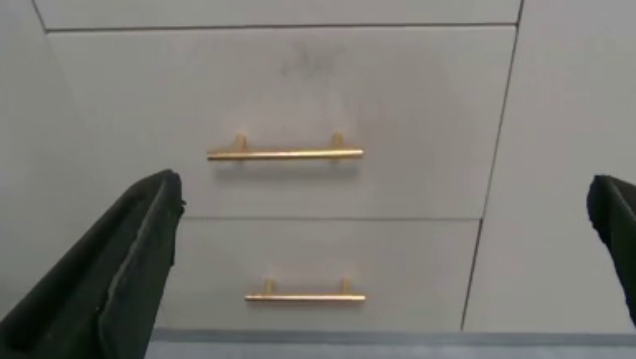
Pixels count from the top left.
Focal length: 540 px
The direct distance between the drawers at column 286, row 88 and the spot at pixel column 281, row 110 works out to 25 millimetres.
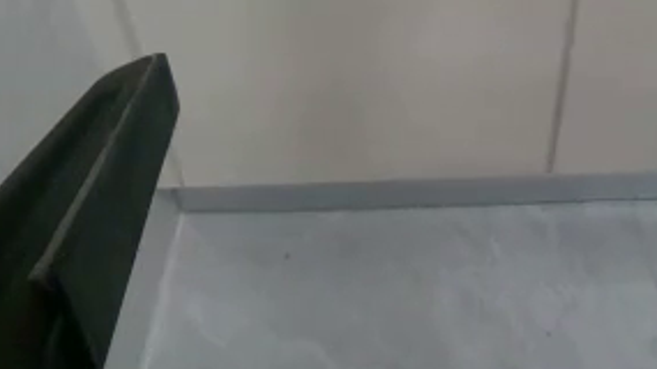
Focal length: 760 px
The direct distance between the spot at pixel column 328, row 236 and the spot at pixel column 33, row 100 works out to 386 millimetres.
